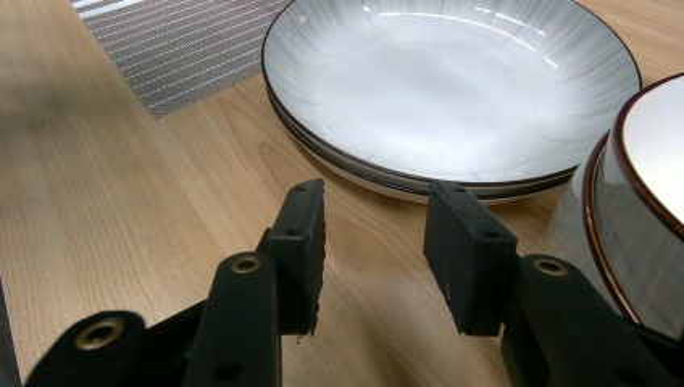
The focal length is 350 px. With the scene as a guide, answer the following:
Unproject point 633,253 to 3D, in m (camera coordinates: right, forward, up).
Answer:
(0.060, 0.071, -0.013)

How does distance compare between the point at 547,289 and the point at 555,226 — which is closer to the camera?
the point at 547,289

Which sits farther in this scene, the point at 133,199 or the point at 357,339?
the point at 133,199

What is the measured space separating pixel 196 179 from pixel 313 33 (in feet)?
0.362

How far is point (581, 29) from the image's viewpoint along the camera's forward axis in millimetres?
190

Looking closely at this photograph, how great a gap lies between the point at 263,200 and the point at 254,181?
0.014 meters

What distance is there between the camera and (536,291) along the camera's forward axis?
6.1cm

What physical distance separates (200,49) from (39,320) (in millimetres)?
189

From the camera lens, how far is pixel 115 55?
244 mm

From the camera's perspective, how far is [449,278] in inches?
3.33

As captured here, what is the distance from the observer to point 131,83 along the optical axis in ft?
0.740

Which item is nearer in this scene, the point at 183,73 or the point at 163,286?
the point at 163,286

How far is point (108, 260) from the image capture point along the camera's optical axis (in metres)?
0.151

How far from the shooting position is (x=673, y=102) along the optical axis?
99 mm

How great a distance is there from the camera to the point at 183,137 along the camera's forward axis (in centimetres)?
19.5

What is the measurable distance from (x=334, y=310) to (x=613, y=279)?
3.58 inches

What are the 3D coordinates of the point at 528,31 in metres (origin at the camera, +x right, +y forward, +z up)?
(0.113, 0.210, 0.098)

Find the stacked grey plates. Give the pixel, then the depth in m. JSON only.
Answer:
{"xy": [452, 89], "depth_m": 0.202}
